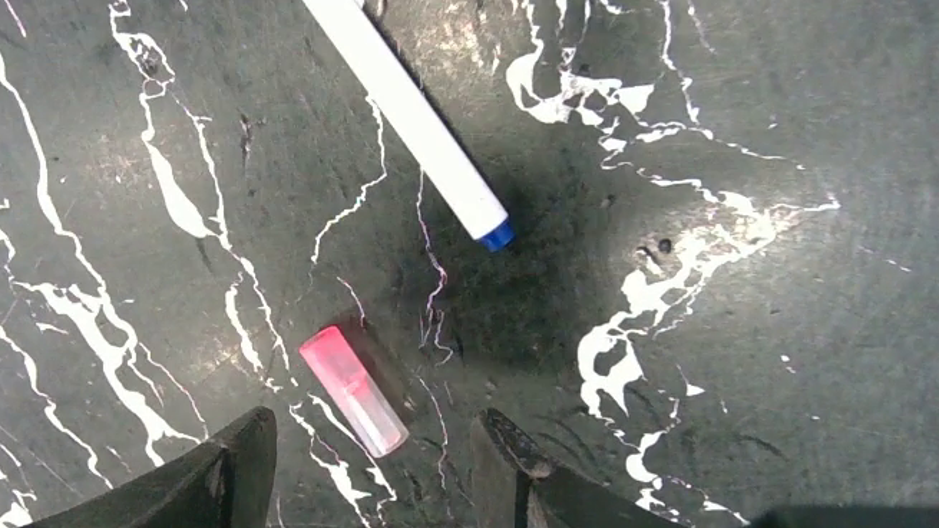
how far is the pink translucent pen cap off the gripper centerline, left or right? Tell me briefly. About 1.2 centimeters left, I think.
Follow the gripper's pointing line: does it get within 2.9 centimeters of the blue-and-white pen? No
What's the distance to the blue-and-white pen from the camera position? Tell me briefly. 13.7 centimeters.
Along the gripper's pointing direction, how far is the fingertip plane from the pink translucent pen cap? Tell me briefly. 2.9 centimeters or so.
